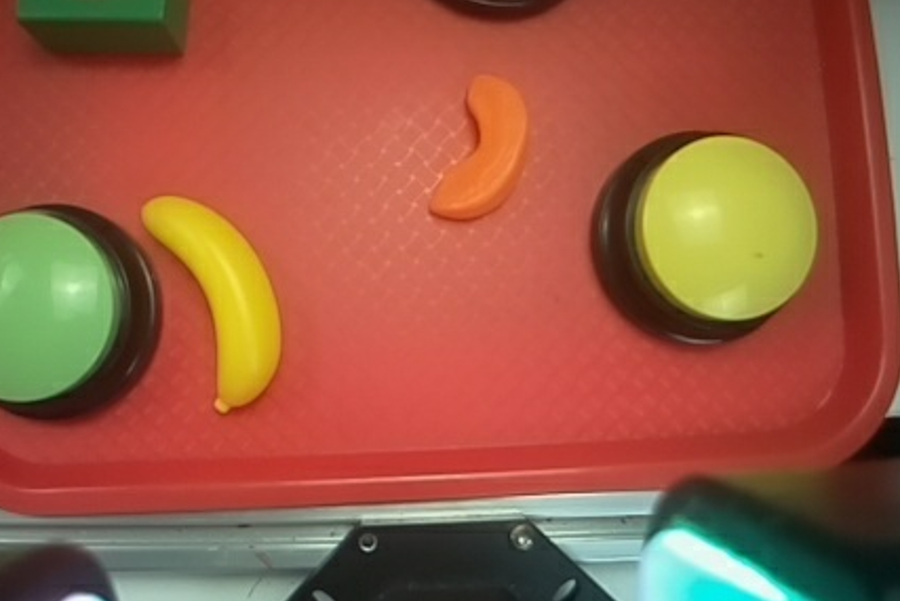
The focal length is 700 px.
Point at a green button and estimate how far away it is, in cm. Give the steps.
Pixel: (28, 287)
Edge pixels: (27, 211), (27, 401)
Span in the image = 401 - 211 = 190 px
Physical span ≈ 7.2 cm
Depth = focal length * physical span / span in the image = 700 * 7.2 / 190 = 26.5 cm
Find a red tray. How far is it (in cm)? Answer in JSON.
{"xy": [462, 361], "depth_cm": 29.7}
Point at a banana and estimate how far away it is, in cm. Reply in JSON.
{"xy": [192, 230], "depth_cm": 27.8}
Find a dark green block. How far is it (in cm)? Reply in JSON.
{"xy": [144, 15], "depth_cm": 27.3}
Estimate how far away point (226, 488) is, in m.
0.284
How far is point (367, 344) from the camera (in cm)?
29.5
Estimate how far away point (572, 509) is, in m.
0.292
